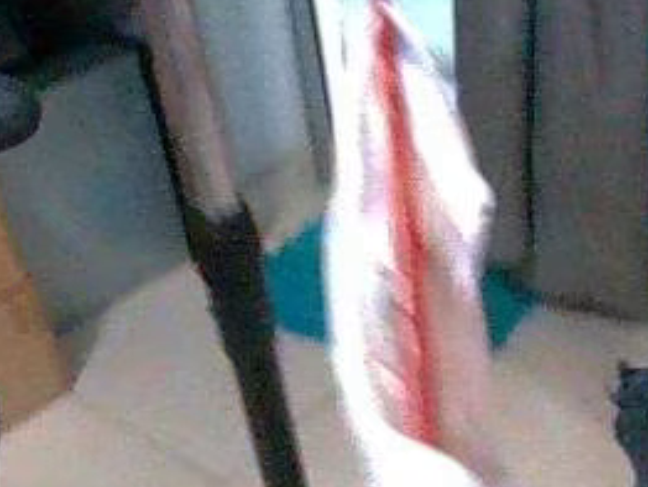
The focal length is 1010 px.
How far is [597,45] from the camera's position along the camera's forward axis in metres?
1.21

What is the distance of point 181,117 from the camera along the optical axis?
1.453ft

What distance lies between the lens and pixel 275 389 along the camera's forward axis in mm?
526

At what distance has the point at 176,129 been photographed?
44.8 centimetres

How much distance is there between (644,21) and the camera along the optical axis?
120.5 cm

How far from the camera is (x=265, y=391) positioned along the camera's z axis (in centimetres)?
52.2
